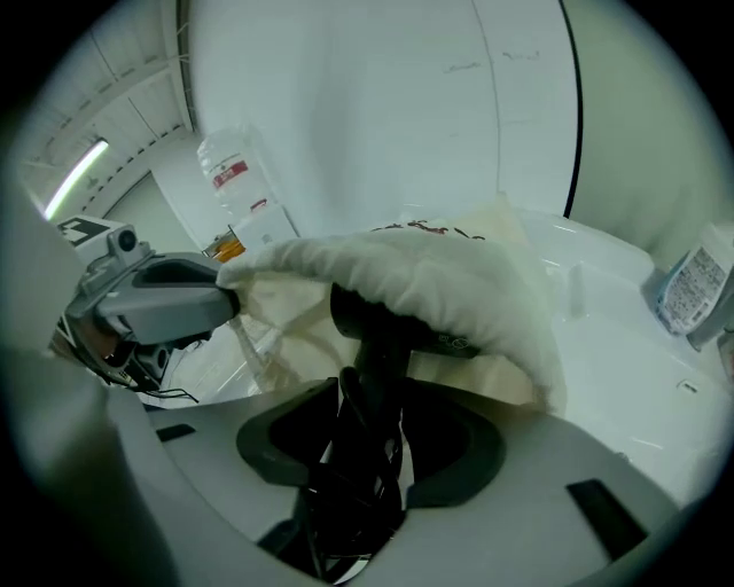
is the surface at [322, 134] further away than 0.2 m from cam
Yes
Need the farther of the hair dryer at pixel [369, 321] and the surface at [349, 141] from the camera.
surface at [349, 141]
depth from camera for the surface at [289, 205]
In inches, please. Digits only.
30.8
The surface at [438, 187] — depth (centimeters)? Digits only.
25.1
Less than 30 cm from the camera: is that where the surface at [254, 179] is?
No
